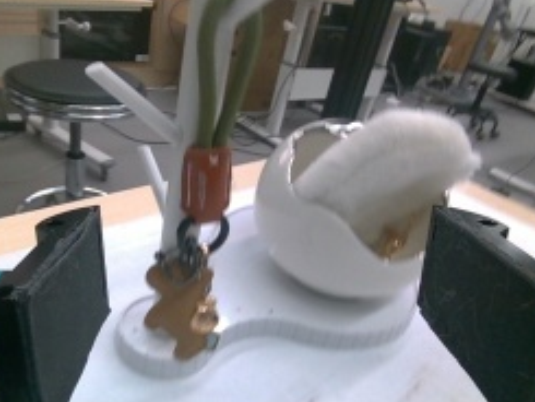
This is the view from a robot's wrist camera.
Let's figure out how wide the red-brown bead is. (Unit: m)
0.022 m or so.
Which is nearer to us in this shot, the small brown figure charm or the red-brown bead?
It looks like the red-brown bead is nearer.
